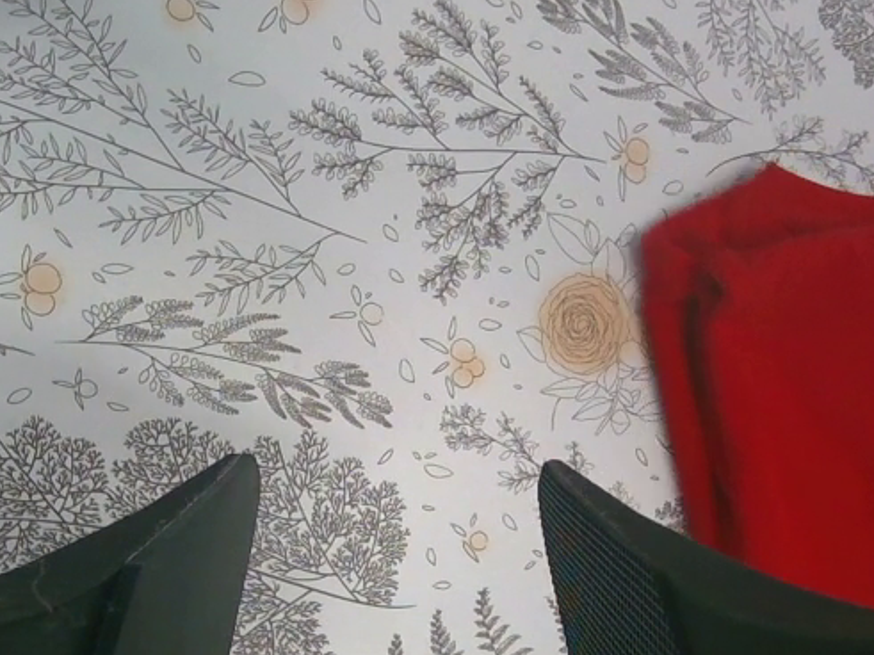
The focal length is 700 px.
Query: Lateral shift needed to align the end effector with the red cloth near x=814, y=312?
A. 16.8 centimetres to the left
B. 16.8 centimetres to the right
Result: B
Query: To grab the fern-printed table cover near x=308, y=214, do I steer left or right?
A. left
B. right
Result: A
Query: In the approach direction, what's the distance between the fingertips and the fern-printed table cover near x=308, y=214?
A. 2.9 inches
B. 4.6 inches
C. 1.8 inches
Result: B
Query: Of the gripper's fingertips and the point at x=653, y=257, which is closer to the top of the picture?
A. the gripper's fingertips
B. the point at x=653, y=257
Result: B
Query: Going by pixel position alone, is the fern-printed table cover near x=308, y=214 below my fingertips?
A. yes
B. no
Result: B
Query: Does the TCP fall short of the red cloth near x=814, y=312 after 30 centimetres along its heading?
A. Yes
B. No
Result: B
